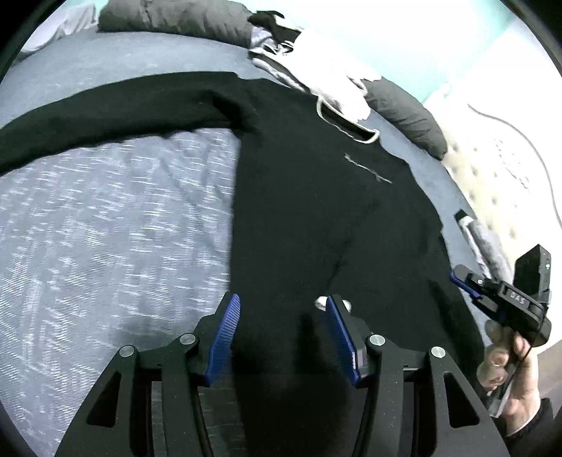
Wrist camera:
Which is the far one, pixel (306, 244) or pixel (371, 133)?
pixel (371, 133)
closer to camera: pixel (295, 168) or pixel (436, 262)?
pixel (295, 168)
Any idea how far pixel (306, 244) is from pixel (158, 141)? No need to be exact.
16 cm
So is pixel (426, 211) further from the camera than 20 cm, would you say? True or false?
true
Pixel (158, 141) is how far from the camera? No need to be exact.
15 cm
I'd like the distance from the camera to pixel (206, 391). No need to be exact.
9 cm
